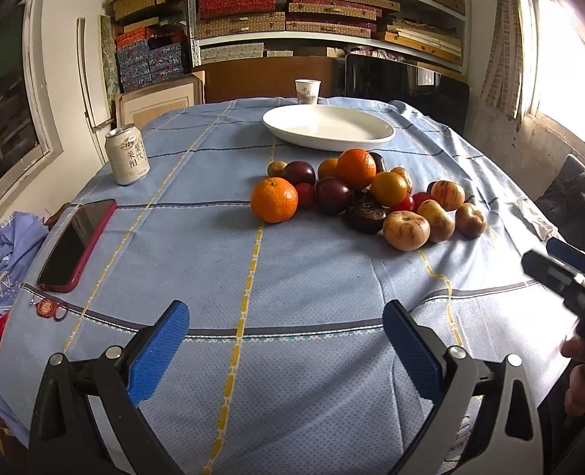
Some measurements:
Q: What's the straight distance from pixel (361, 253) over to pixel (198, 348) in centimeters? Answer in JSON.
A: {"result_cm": 15.5}
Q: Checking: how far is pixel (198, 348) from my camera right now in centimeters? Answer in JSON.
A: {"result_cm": 13.4}
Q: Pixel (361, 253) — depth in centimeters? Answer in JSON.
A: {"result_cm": 20.8}
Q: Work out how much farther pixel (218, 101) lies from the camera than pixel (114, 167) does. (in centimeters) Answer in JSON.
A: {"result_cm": 97.1}
